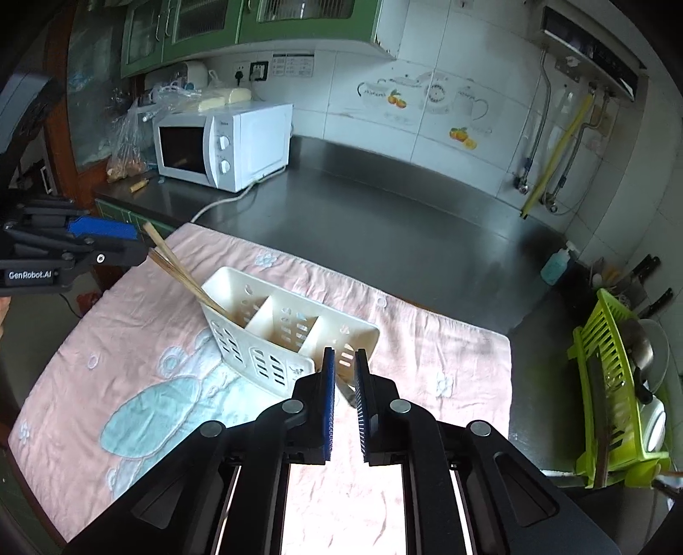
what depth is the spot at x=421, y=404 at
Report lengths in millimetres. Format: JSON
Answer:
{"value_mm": 348}
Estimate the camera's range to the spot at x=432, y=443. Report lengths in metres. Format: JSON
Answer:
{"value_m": 0.058}
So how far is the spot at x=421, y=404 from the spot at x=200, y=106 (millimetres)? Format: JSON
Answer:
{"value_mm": 952}
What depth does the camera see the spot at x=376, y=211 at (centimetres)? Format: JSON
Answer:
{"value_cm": 75.3}
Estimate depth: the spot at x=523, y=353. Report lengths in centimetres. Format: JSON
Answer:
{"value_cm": 45.9}
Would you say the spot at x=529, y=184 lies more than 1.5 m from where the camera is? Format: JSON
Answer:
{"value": false}
